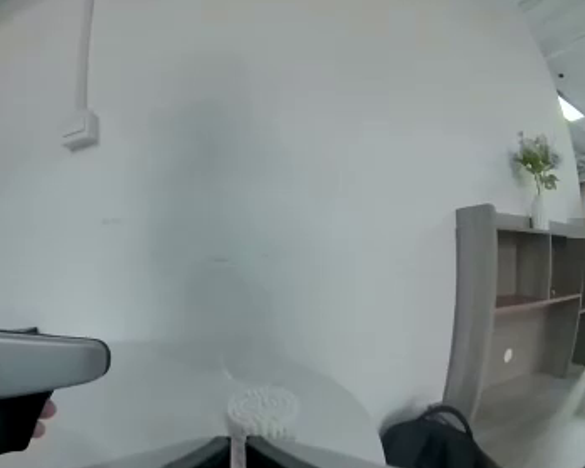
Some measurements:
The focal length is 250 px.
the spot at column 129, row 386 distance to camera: 29 centimeters
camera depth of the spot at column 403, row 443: 51 centimeters
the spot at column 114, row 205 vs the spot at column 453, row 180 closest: the spot at column 114, row 205
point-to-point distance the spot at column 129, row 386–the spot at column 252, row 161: 55 centimeters
